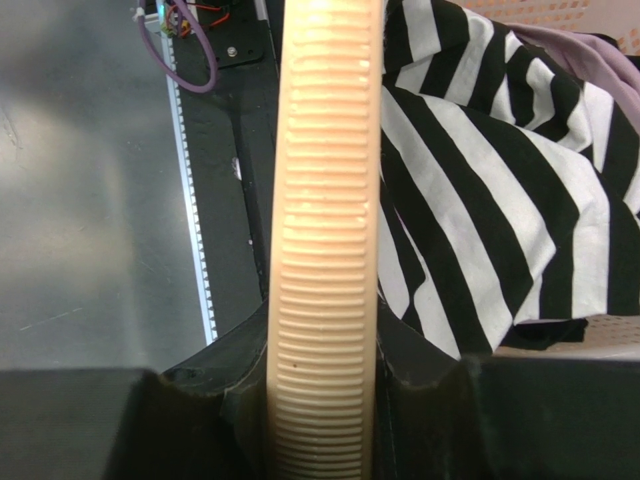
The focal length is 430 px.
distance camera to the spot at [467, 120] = 0.26 meters
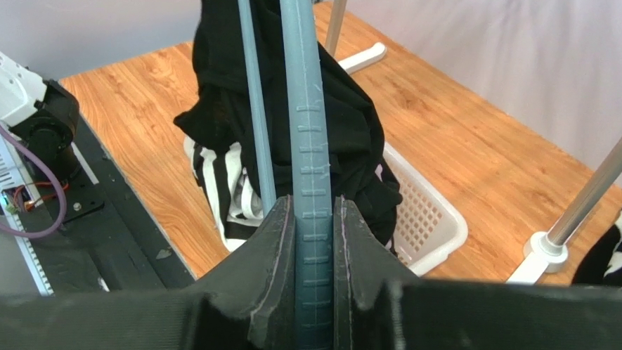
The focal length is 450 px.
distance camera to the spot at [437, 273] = 0.66 meters
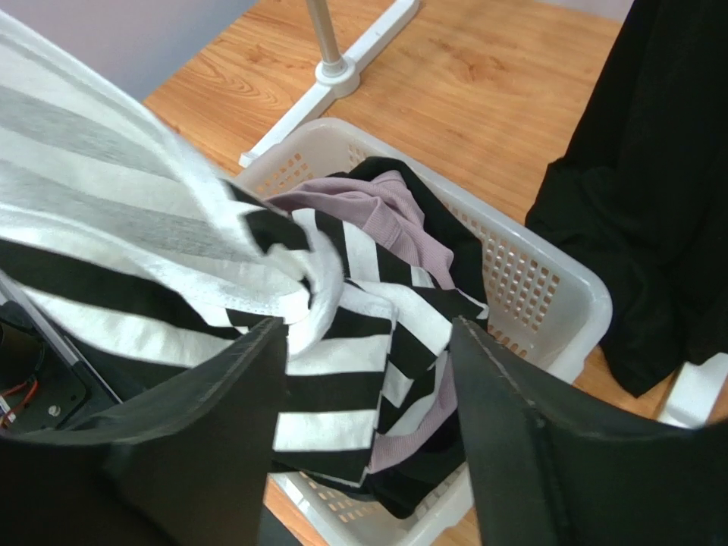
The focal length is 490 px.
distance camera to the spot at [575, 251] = 0.43 meters
